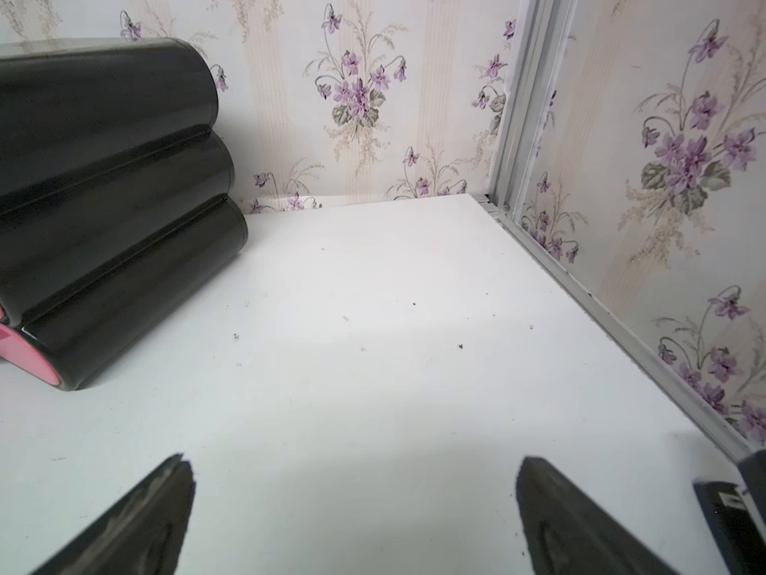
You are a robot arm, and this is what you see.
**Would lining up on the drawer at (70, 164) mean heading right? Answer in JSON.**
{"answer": false}

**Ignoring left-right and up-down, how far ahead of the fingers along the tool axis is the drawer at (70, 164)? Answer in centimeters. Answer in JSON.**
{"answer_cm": 14.4}

